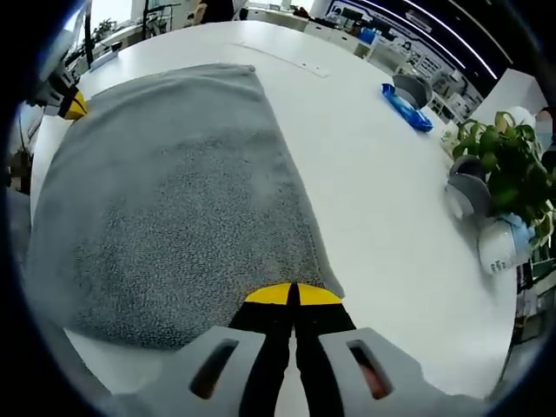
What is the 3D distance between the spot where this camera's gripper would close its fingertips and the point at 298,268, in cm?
1.2

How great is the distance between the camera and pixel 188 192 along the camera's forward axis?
128 millimetres

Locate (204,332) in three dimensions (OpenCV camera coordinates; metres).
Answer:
(-0.053, 0.082, 0.086)

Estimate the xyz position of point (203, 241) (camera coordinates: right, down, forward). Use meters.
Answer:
(-0.057, 0.027, 0.115)

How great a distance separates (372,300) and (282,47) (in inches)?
23.23

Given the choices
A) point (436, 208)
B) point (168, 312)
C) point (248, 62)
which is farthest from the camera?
point (248, 62)

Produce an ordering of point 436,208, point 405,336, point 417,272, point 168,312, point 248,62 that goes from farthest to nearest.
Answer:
1. point 248,62
2. point 436,208
3. point 417,272
4. point 405,336
5. point 168,312

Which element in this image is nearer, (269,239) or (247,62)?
(269,239)

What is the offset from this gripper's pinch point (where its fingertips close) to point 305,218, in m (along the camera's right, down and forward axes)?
(0.002, -0.043, 0.013)

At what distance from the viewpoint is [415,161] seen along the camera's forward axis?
260 millimetres

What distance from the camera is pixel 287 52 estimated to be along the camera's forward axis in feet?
1.18

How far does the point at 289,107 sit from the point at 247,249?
19.0 cm

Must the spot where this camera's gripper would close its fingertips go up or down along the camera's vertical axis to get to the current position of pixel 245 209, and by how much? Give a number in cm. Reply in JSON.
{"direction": "up", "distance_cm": 5.0}

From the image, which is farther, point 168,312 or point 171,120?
point 171,120

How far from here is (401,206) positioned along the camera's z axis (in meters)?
0.19

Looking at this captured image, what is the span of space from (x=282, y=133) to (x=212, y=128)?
2.96 inches

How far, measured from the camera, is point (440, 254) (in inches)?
6.94

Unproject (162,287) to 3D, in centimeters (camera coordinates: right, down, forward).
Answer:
(-8.4, 5.7, 9.3)

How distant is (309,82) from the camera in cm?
28.2

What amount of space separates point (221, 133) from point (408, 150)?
302 millimetres

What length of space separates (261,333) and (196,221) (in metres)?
0.09

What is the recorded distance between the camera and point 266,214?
5.31 inches

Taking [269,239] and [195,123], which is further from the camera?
[195,123]

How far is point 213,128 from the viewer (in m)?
0.16

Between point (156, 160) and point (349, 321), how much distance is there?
18.3 cm

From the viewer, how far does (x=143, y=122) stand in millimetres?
145

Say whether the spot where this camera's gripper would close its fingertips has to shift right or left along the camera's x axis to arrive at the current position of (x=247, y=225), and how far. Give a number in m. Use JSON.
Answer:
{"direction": "left", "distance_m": 0.040}
